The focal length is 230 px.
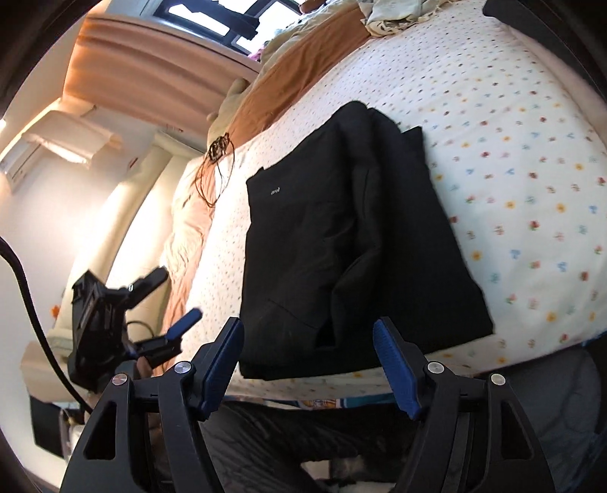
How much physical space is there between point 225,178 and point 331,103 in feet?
1.989

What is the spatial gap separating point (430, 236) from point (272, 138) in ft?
2.322

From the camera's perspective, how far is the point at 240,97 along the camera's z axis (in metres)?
1.116

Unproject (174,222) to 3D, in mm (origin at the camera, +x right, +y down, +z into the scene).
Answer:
(-832, -242, 1282)

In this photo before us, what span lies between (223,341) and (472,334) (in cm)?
14.6

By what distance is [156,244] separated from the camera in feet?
3.908

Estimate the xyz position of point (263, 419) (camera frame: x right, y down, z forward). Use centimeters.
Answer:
(-9.8, 35.2, 42.5)

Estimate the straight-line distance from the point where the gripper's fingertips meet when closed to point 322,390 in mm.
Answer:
133

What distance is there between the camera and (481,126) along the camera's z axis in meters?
0.153

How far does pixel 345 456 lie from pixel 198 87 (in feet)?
7.041

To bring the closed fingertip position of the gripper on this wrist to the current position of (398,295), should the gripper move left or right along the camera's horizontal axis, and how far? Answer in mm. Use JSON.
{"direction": "right", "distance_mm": 63}

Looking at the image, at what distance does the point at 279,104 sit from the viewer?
756 mm

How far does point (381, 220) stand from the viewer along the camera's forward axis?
0.163 m

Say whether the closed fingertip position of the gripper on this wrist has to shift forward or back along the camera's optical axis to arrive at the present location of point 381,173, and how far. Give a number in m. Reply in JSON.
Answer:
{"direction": "forward", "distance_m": 0.052}

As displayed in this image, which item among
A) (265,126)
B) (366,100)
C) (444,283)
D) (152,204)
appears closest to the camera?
(444,283)

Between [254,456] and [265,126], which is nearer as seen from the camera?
[254,456]

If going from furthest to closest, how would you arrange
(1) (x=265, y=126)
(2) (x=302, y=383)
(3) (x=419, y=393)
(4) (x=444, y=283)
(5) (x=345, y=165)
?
(1) (x=265, y=126) > (2) (x=302, y=383) > (5) (x=345, y=165) > (4) (x=444, y=283) > (3) (x=419, y=393)

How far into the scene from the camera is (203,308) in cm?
55.2

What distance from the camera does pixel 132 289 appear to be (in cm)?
15.3

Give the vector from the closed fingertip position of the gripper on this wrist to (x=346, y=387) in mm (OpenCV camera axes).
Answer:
(37, 84, 67)

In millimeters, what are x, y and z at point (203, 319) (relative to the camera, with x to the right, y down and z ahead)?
(-253, 144, 519)

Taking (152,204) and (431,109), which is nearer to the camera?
(431,109)

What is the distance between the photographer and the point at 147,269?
43.12 inches

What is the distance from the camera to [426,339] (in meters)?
0.137

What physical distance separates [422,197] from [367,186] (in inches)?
1.82

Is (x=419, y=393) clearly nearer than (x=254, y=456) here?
Yes

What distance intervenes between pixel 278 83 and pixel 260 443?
1118mm
